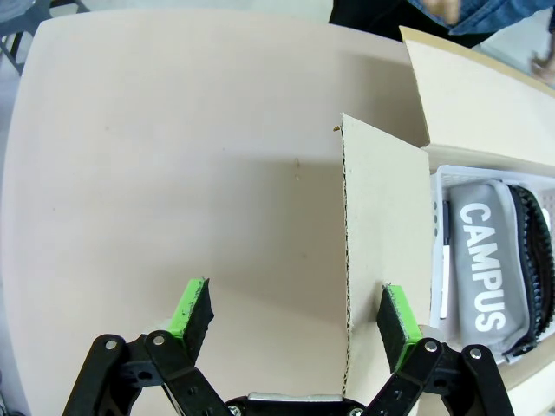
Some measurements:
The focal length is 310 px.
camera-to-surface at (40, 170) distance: 258 millimeters
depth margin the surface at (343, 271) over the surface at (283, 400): 236 millimeters
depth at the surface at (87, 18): 267 millimeters
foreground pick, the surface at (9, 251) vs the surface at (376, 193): The surface at (376, 193)
